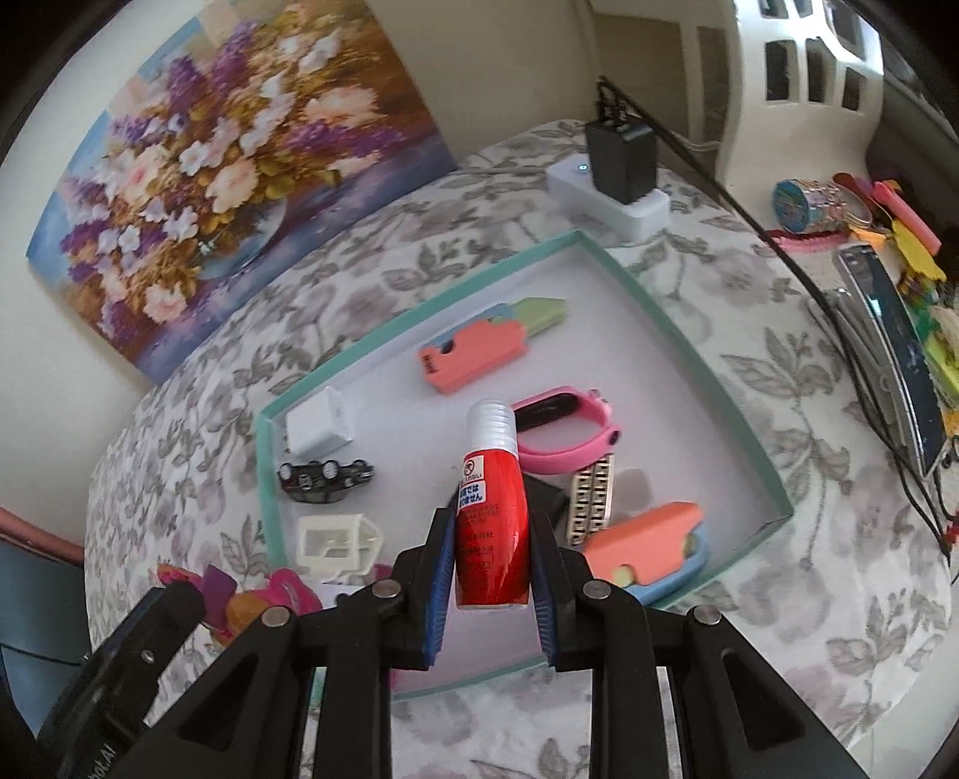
Tell me which of the black charger at pixel (621, 141) and the glue tube sits nearer to the lens. The glue tube is in front.
need width of the glue tube 22 millimetres or so.
What is the depth value of the flower painting? About 301 millimetres.
